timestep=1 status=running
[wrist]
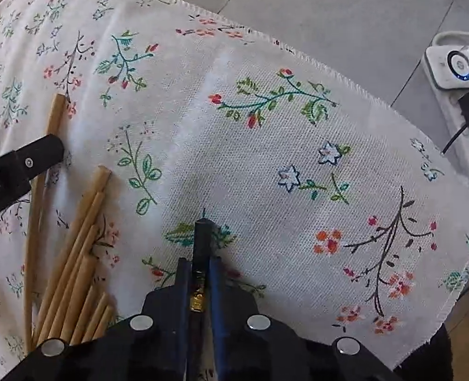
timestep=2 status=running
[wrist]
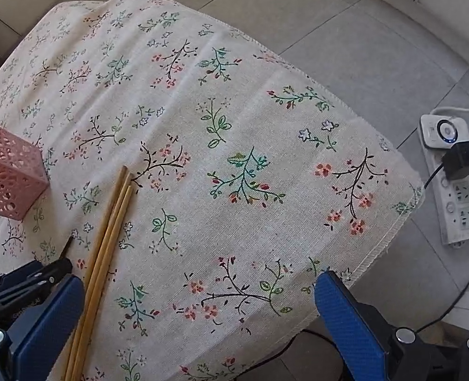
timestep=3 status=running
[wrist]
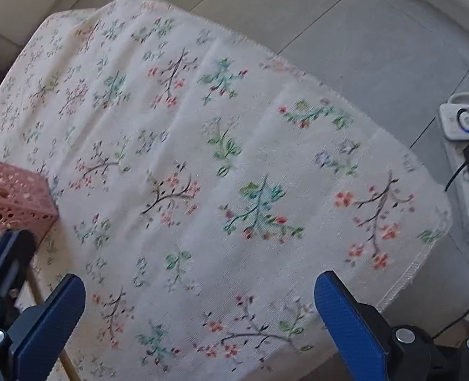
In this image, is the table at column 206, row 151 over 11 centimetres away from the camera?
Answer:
yes
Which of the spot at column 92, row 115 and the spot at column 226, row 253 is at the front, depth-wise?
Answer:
the spot at column 226, row 253
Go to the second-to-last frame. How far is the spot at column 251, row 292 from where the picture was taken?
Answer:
18.2 centimetres
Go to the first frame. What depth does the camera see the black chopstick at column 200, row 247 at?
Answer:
11.9 centimetres
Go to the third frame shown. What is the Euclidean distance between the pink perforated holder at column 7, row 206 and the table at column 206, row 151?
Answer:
19.5 centimetres
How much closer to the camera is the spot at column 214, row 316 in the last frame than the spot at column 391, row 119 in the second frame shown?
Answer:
26.5 centimetres
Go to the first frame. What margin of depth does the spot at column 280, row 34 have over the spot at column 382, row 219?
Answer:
27.9 centimetres
